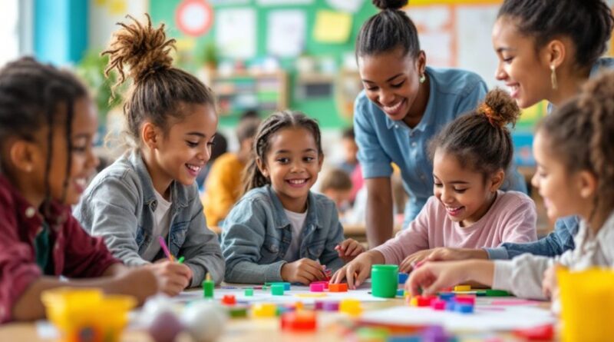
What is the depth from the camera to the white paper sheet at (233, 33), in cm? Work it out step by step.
Opposite edges: (235, 8), (235, 58)
Real size across the line of sight ≈ 30.4 cm
Size in the image = 58 - 8 = 50 px
Focal length ≈ 1150 px
Depth = focal length · real size / size in the image = 1150 · 30.4 / 50 = 699.2 cm
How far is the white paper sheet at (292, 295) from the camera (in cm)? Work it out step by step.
Opposite edges: (172, 298), (386, 299)
Real size across the line of sight ≈ 38.7 cm
Size in the image = √((386 - 172)² + (299 - 298)²) = 214 px
Depth = focal length · real size / size in the image = 1150 · 38.7 / 214 = 208.0 cm
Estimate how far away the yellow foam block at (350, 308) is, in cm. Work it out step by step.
Opposite edges: (339, 307), (362, 307)
Real size across the line of sight ≈ 3.8 cm
Size in the image = 362 - 339 = 23 px
Depth = focal length · real size / size in the image = 1150 · 3.8 / 23 = 190.0 cm
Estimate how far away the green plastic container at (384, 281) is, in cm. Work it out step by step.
Opposite edges: (384, 264), (384, 298)
Real size across the line of sight ≈ 6.1 cm
Size in the image = 298 - 264 = 34 px
Depth = focal length · real size / size in the image = 1150 · 6.1 / 34 = 206.3 cm
